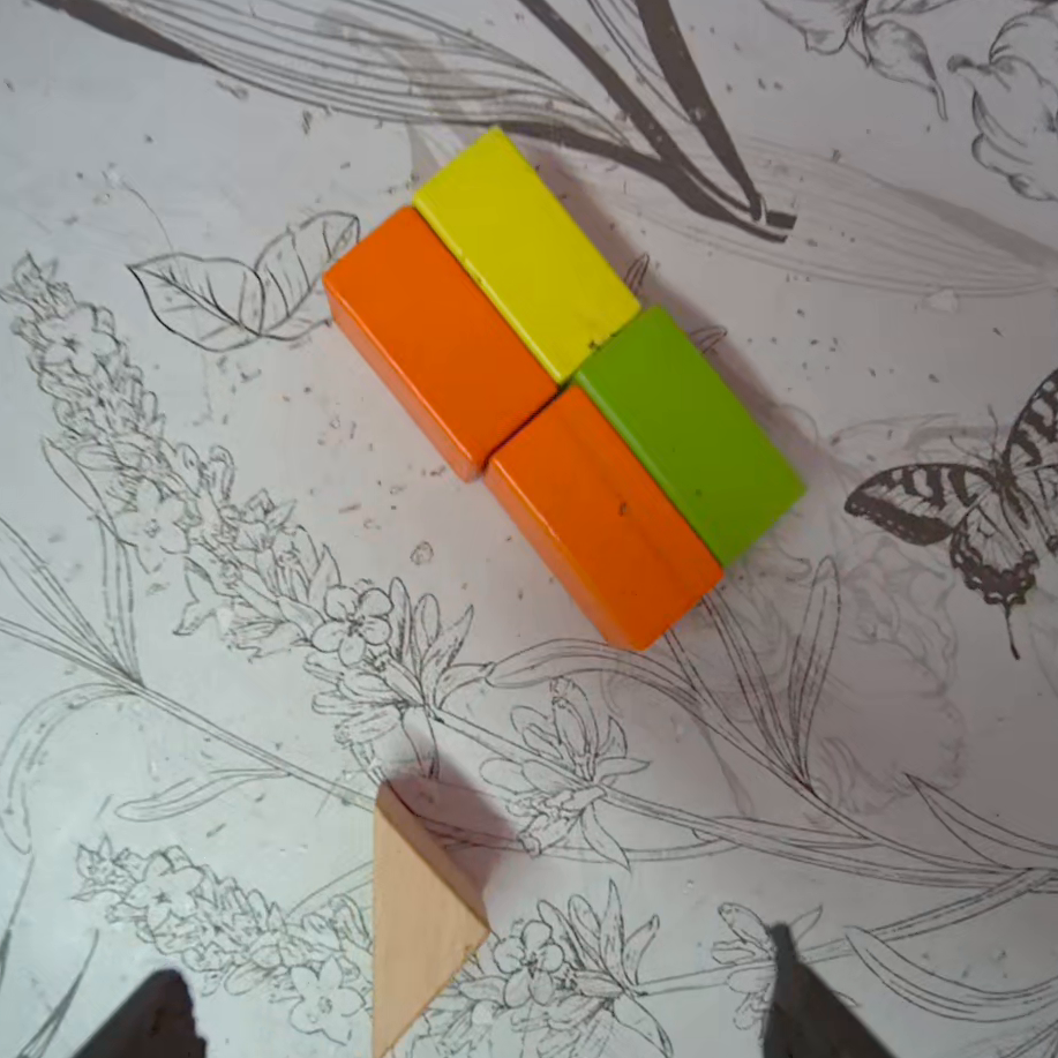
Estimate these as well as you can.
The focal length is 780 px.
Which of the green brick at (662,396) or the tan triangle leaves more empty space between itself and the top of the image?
the tan triangle
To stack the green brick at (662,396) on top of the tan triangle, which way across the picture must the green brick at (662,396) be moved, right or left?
left
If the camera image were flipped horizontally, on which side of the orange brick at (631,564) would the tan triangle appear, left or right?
right
